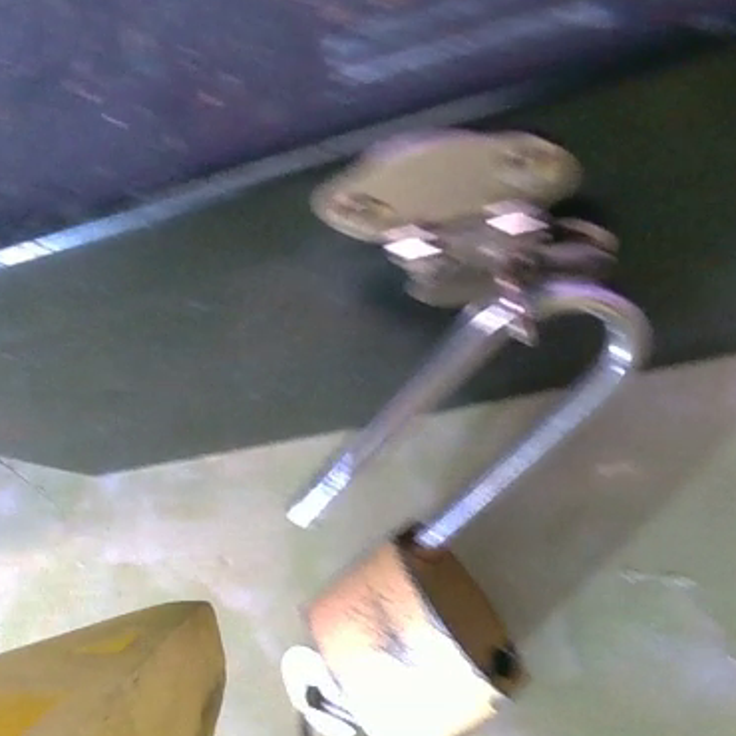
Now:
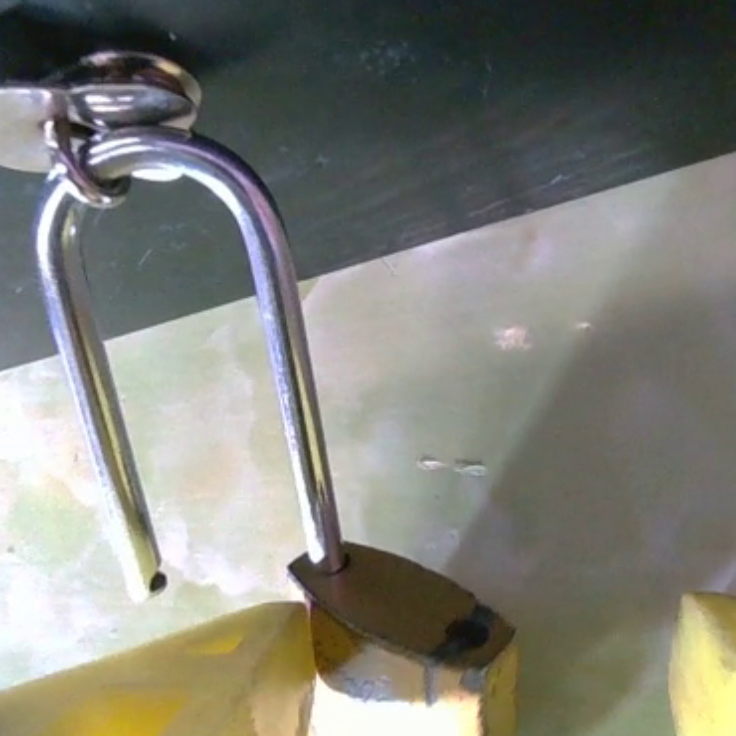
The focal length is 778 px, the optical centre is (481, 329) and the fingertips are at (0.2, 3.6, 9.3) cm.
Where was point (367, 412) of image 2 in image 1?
[566, 524]
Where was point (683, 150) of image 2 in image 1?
out of view
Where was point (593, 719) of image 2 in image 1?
out of view
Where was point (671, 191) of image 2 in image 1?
out of view
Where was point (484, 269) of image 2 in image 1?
[686, 404]
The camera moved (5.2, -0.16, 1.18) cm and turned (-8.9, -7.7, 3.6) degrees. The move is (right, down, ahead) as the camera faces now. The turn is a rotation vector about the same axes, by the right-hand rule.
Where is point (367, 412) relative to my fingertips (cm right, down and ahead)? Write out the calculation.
Match in image 1: (566, 524)
Lens distortion: small
Without the rotation = (566, 524) rotated by (8.9, 7.7, -3.6) degrees = (679, 394)
Shift in x = 679 - 367 = 312 px
Pixels from centre = 679 - 481 = 198 px
Depth = (focal length · move right - pixels from centre · move ahead) / shift = (778 · 5.2 - 198 · 1.18) / 312 = (4045.6 - 233.64) / 312 = 3811.96 / 312 = 12.2 cm
Right of the camera = (x - centre x) · depth / focal length = (367 - 481) · 12.2 / 778 = -1.8 cm
Down from the camera = (y - centre y) · depth / focal length = (412 - 329) · 12.2 / 778 = 1.3 cm
From the fingertips = (right, down, depth) - fingertips = (-1.8, 1.3, 12.2) - (0.2, 3.6, 9.3) = (-2.0, -2.3, 2.9) cm
Between the fingers? no
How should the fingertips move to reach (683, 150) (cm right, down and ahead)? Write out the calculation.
Match in image 1: out of view, so can't triangulate
Estimated depth ≈ 10.0 cm
Right of the camera = (x - centre x) · depth / focal length = (683 - 481) · 10.0 / 778 = 2.6 cm
Down from the camera = (y - centre y) · depth / focal length = (150 - 329) · 10.0 / 778 = -2.3 cm
From the fingertips = (right, down, depth) - fingertips = (2.6, -2.3, 10.0) - (0.2, 3.6, 9.3) = (2.4, -5.9, 0.7) cm
Between the fingers? no
